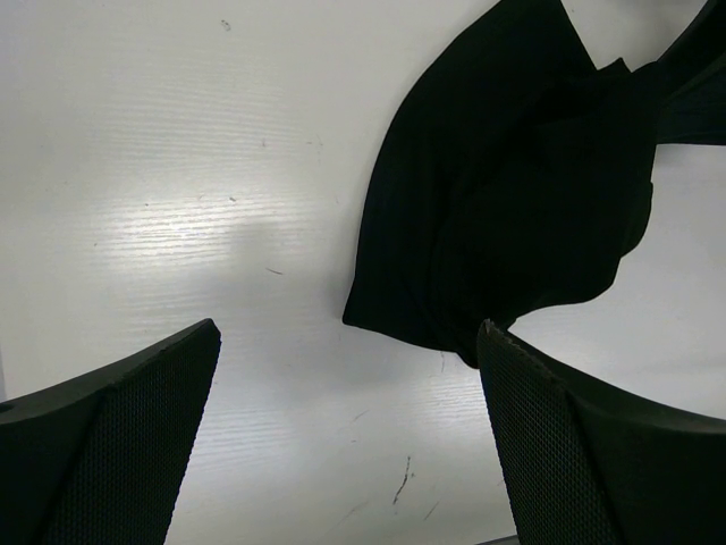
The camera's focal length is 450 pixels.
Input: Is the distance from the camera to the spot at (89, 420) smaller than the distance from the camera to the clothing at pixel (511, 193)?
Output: Yes.
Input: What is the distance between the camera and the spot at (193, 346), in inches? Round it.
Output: 5
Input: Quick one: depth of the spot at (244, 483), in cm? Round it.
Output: 32
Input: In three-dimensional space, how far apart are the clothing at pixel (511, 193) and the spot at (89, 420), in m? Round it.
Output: 0.31
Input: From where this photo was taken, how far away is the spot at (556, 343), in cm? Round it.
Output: 38
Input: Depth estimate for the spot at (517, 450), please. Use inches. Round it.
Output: 4
